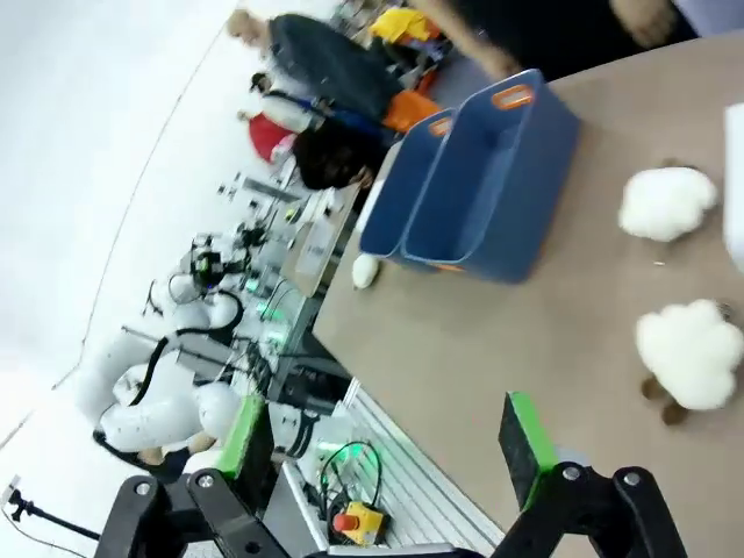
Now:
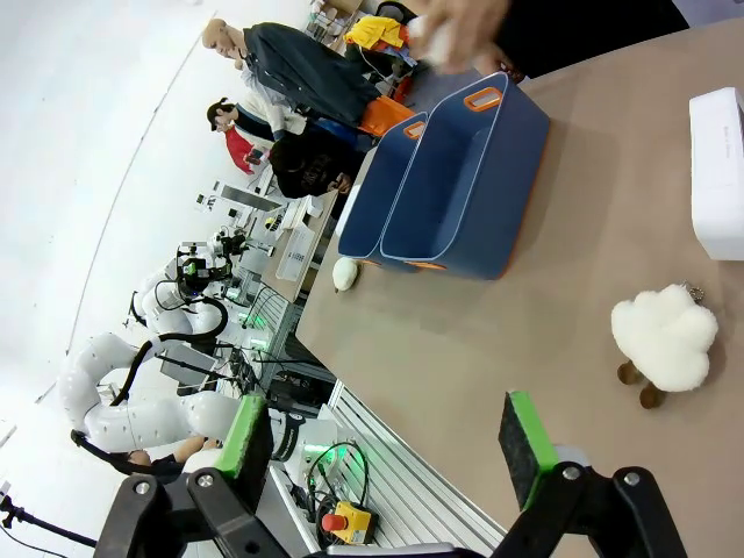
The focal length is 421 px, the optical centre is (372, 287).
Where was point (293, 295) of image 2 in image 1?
[311, 289]
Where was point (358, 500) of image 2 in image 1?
[370, 500]
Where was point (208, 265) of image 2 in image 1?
[224, 259]
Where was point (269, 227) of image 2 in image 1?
[289, 219]
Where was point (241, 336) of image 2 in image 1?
[258, 329]
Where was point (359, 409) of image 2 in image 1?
[375, 409]
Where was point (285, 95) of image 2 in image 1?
[308, 87]
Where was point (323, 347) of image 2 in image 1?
[340, 344]
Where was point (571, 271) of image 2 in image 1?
[597, 279]
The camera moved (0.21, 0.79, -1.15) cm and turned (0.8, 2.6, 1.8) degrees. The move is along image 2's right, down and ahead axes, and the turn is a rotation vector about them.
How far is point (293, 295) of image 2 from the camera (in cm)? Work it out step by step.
In image 1: (311, 289)
Lens distortion: small
With the camera's turn undone = (311, 289) rotated by (-0.8, -2.6, -1.8) degrees = (292, 297)
Shift in y = 297 - 295 = 2 px, too small to triangulate
Depth ≈ 203.0 cm
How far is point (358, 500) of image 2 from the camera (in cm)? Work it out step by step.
In image 1: (370, 500)
Lens distortion: too large to triangulate
Depth ≈ 87.2 cm
